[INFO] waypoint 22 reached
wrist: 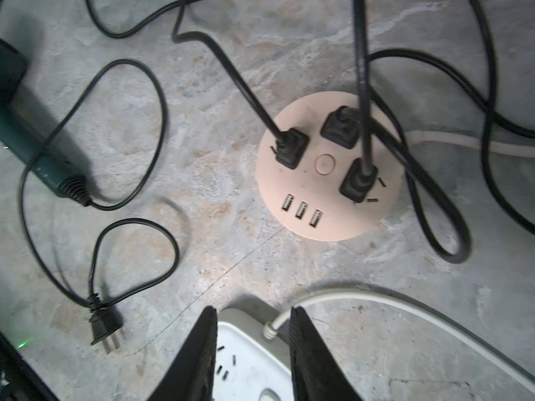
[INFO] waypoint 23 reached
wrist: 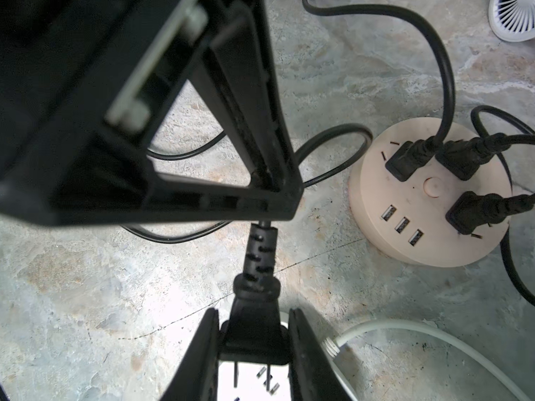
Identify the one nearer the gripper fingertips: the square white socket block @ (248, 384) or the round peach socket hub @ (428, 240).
square white socket block
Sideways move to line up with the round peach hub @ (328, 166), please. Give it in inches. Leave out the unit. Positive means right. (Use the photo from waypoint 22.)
+2.3
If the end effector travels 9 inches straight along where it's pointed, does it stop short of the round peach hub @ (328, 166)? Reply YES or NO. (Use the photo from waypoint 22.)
NO
